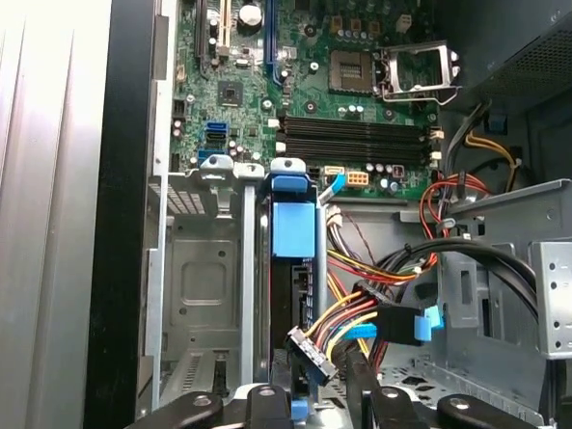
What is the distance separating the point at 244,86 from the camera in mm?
346

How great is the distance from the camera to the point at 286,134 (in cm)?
34.0

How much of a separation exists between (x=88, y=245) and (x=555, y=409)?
34.4cm

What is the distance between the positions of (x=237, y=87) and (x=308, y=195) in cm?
19.1

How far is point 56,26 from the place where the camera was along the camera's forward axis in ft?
1.136

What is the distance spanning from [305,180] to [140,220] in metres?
0.077

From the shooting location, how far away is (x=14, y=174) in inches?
12.75

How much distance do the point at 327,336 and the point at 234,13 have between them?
308 mm

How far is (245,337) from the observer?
0.181 meters

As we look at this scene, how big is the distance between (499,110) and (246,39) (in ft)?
0.865

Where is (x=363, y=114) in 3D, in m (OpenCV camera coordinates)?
(0.073, -0.095, 0.361)

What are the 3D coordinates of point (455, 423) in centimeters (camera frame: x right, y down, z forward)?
(4.6, 5.6, 10.1)

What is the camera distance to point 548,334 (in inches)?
7.74

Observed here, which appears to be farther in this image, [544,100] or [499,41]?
[544,100]

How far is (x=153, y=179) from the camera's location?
169mm

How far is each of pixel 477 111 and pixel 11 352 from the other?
46.2cm

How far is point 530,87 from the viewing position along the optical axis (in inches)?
13.31

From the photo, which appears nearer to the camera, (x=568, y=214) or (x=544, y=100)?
(x=568, y=214)

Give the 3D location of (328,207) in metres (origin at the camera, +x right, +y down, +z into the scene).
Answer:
(0.039, -0.006, 0.352)

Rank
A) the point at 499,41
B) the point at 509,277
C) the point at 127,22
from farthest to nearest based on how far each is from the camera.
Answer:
the point at 499,41 > the point at 509,277 > the point at 127,22

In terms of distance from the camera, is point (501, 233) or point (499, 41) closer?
point (501, 233)

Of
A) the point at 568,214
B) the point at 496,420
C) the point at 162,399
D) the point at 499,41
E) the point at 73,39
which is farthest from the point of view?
the point at 73,39

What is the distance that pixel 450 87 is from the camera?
349 millimetres
